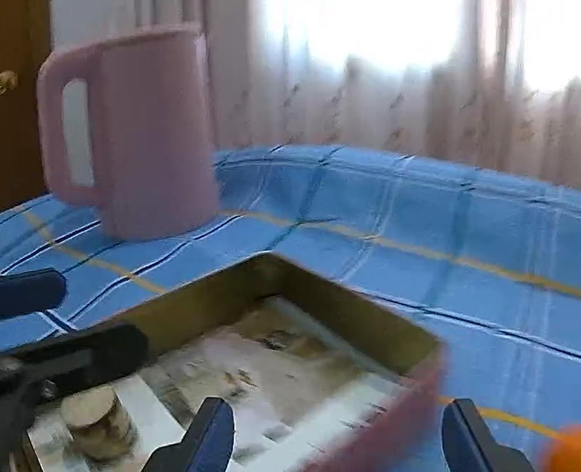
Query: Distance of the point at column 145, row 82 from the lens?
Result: Seen from the camera, the point at column 145, row 82 lies at a depth of 39.0 centimetres.
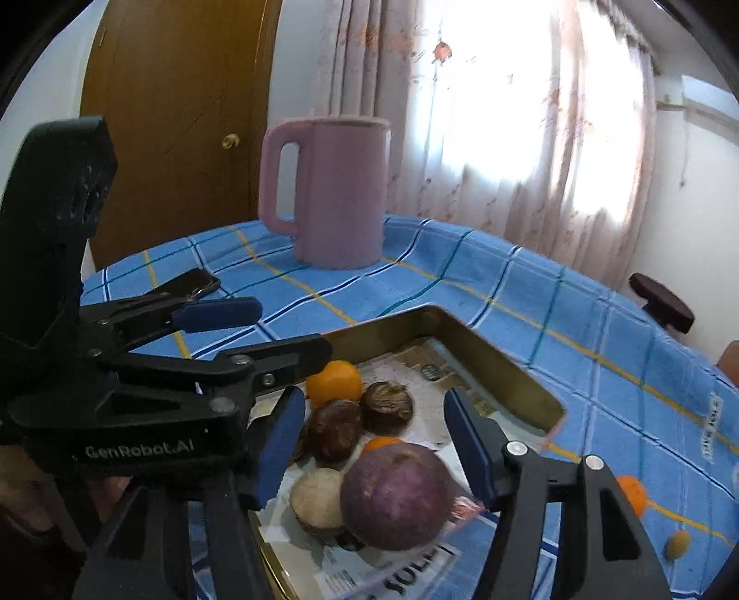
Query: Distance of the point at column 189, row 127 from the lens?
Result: Seen from the camera, the point at column 189, row 127 lies at a depth of 64.4 centimetres.
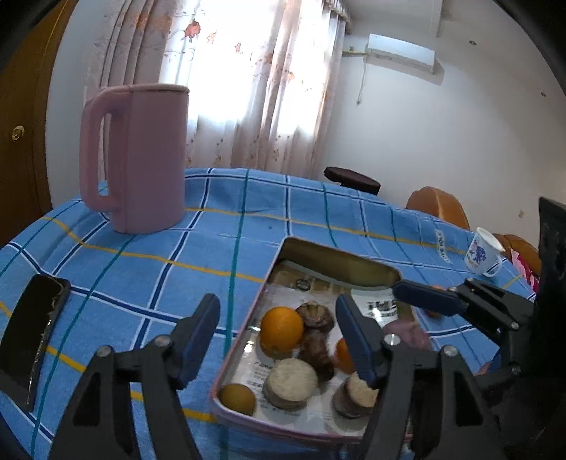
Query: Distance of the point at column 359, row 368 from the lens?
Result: Seen from the camera, the point at column 359, row 368 lies at a depth of 7.4 centimetres.
